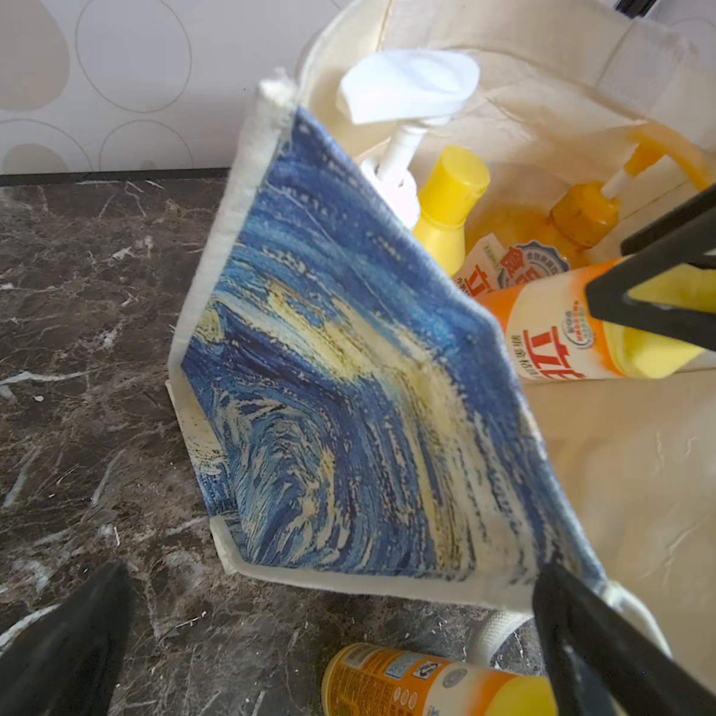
From the camera's view, would pushing the big yellow bottle near (379, 681) on its right side make it slide toward the yellow dish soap bottle near (523, 245)?
no
Sweeping your gaze from the left side of the picture, which of the yellow dish soap bottle near (523, 245) or the big yellow bottle near (379, 681) would you notice later?
the yellow dish soap bottle
